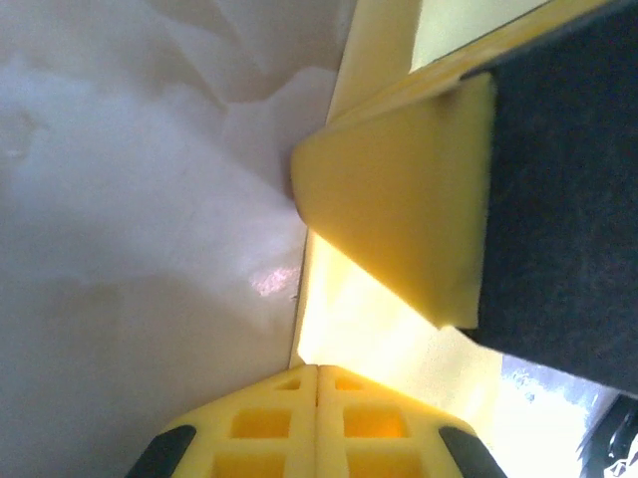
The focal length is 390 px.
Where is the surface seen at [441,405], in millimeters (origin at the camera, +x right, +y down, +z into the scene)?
(45, 57, 136)

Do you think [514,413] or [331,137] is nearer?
[331,137]

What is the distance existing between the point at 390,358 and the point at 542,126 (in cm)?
8.3

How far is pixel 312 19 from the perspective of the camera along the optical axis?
70mm

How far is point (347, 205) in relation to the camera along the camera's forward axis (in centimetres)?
6.3

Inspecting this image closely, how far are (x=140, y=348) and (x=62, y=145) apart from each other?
3.4 centimetres

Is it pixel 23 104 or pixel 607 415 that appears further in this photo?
pixel 607 415

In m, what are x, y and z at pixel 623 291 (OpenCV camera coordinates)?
(0.034, 0.005, 0.043)

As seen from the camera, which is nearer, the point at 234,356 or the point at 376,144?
the point at 376,144

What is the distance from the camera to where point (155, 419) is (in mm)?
70

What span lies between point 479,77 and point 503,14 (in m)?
0.083

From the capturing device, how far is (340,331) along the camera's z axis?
0.310 feet

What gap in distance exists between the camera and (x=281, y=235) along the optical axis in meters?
0.077

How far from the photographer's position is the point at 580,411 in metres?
0.264

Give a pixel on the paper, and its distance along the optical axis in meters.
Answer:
(371, 329), 0.102 meters

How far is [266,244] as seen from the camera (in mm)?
76

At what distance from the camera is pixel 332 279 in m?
0.088
